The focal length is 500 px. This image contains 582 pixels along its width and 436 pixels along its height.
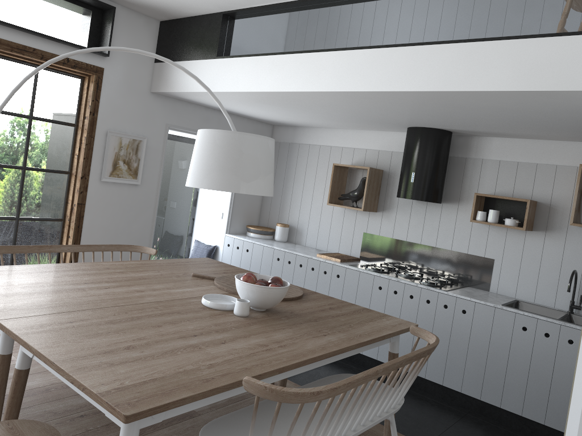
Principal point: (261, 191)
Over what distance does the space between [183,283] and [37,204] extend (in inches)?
76.8

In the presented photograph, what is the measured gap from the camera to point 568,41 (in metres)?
2.59

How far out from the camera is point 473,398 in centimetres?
402

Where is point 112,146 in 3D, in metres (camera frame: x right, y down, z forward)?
(-1.39, -0.42, 4.66)

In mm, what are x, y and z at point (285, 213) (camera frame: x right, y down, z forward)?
(288, 276, 6120)

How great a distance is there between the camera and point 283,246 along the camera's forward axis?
219 inches

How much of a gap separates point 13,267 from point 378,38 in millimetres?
2732

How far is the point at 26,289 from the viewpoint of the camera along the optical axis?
2565mm

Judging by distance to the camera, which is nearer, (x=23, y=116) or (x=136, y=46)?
(x=23, y=116)

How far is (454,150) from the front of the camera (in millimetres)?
4844

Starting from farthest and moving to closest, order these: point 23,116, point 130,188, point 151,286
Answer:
point 130,188, point 23,116, point 151,286

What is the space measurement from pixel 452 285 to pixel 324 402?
8.48ft

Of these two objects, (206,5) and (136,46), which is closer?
(206,5)

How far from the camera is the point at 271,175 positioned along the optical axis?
250 cm

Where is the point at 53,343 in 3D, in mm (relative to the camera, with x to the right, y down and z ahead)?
(-792, 580, 1913)

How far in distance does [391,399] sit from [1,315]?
181 centimetres

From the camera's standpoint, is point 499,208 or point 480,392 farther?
point 499,208

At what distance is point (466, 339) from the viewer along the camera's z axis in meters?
4.09

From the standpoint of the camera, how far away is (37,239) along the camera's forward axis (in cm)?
441

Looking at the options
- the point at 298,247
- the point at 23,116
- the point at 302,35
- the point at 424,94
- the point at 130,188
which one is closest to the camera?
the point at 424,94

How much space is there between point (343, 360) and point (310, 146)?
245cm

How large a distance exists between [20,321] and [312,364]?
128 centimetres

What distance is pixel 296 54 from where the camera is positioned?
3.75 m
